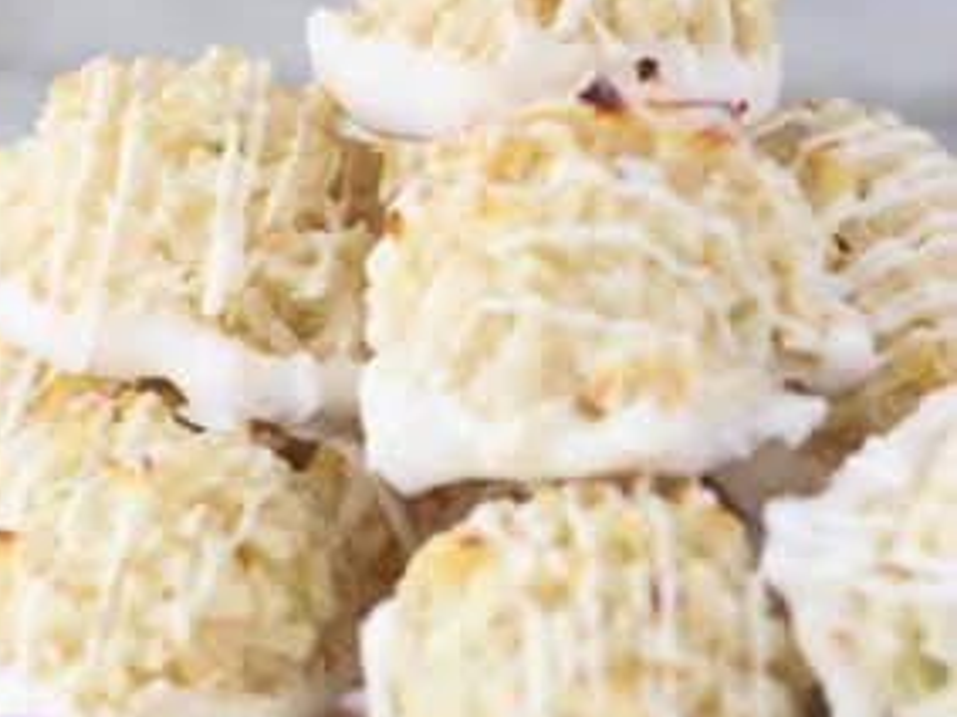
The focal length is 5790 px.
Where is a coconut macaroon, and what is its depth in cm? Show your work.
Pixel: (600, 302)
Opposite edges: (370, 336), (823, 275)
Size in the image = sqrt((823 - 370)^2 + (336 - 275)^2) = 457 px
Actual size ≈ 4.3 cm
Distance = focal length * actual size / size in the image = 5790 * 4.3 / 457 = 54.5 cm
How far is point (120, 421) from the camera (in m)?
0.574
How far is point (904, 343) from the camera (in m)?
0.570
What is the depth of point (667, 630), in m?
0.533
